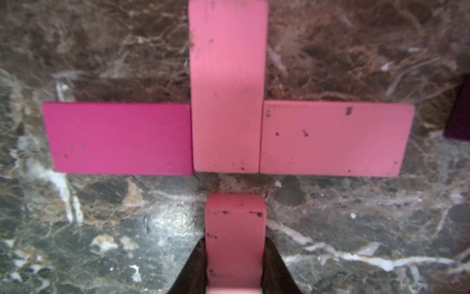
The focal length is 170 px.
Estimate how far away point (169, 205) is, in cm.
9.2
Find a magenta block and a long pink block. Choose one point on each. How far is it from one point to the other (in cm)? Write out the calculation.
Magenta block: at (119, 138), depth ≈ 6.9 cm
Long pink block: at (228, 86), depth ≈ 6.4 cm
Gap in the image plane ≈ 4.9 cm
Depth gap = 6.9 - 6.4 = 0.5 cm
Distance = √(gap in the image plane² + depth gap²) = √(4.9² + 0.5²) = 4.9 cm
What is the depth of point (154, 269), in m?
0.101
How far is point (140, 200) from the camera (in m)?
0.091
